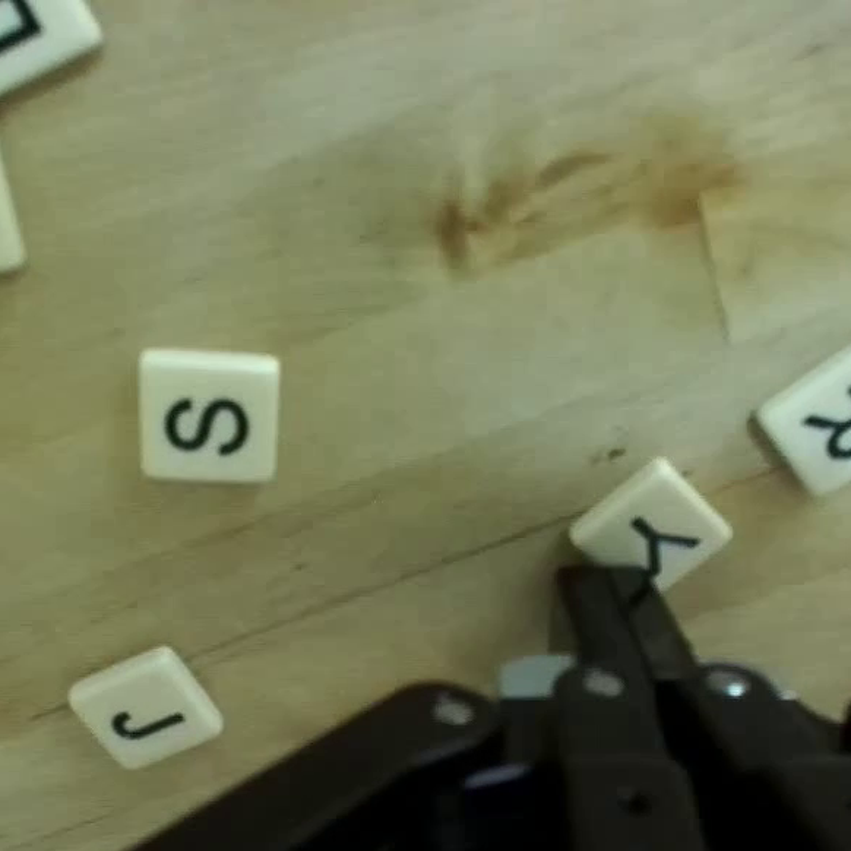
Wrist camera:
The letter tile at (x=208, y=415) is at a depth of 15 cm.
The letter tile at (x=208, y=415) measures 2 cm across.
